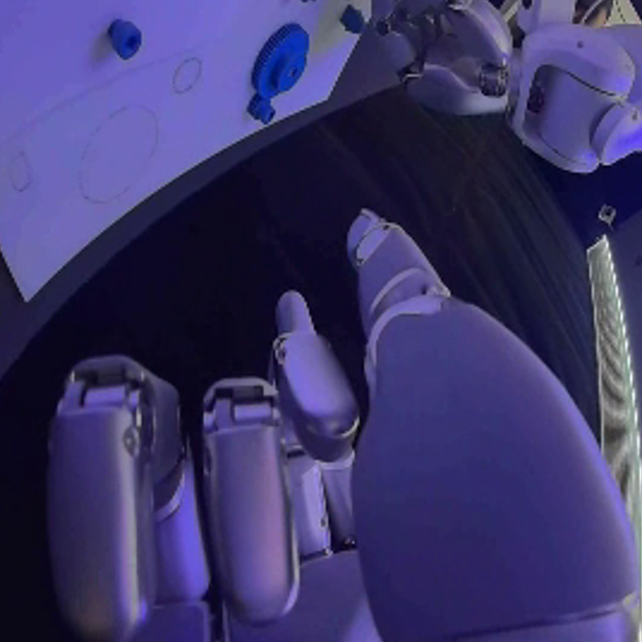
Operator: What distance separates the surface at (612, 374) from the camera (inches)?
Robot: 49.0 inches
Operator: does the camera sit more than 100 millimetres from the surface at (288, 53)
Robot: Yes
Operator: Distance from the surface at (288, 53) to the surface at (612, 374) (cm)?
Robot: 190.4 centimetres
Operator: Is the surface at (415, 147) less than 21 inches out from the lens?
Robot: No
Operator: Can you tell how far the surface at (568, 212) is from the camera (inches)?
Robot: 83.0 inches
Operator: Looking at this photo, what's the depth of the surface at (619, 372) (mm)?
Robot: 1210 millimetres
